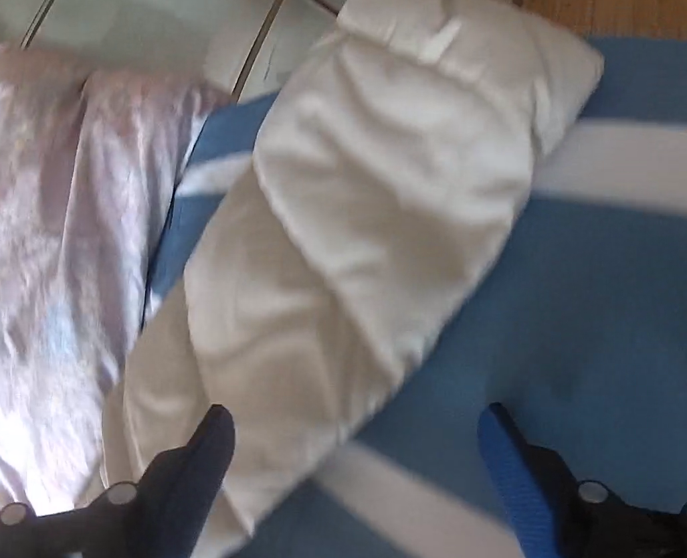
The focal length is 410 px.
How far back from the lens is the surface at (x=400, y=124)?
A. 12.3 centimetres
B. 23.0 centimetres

A. 12.3 centimetres

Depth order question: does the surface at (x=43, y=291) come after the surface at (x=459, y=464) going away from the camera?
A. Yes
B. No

A. Yes

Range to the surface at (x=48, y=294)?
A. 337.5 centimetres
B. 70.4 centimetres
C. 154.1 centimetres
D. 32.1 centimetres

D. 32.1 centimetres

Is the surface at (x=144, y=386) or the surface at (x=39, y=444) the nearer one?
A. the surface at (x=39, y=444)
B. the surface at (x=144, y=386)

B. the surface at (x=144, y=386)

